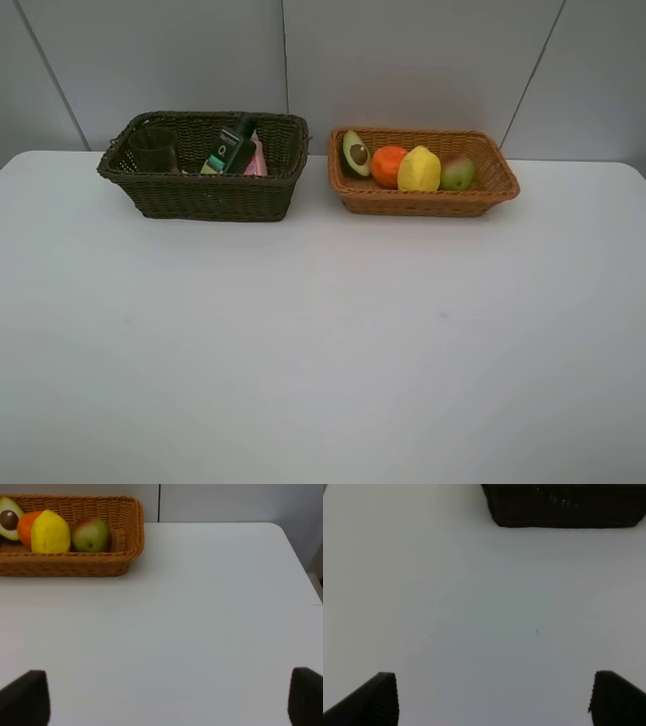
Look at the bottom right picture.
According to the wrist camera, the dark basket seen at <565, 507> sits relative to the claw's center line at three centimetres up.
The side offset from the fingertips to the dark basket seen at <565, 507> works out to eleven centimetres right.
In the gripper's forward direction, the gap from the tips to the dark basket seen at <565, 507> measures thirty-seven centimetres.
